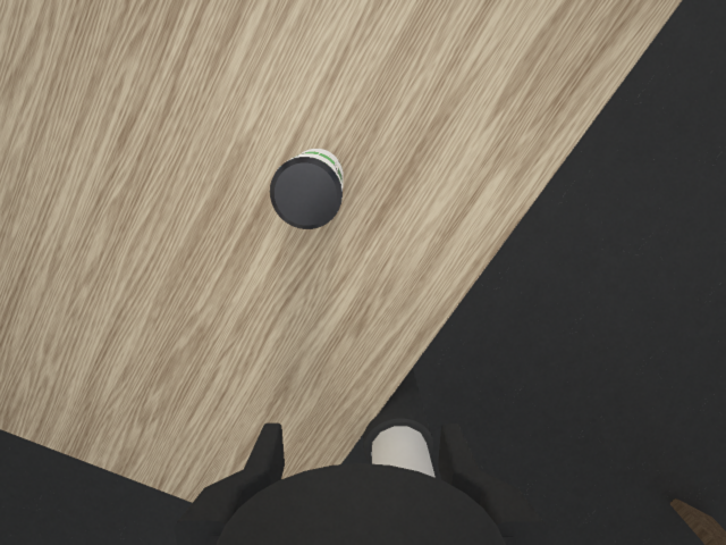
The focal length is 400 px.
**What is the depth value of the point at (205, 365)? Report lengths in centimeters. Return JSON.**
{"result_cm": 48.7}

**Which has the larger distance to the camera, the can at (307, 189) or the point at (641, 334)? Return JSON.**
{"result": "point at (641, 334)"}

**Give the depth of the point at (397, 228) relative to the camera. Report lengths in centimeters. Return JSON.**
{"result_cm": 44.0}

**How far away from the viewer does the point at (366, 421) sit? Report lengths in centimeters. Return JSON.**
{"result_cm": 52.5}

